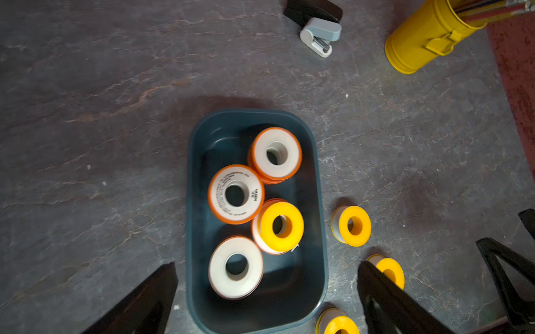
### Give your best guess for how wide the yellow tape roll @ (x=283, y=241) is.
Options: 0.059 m | 0.024 m | 0.038 m
0.059 m

### distance from camera to the dark teal storage box?
Options: 0.546 m | 1.194 m | 0.250 m
0.250 m

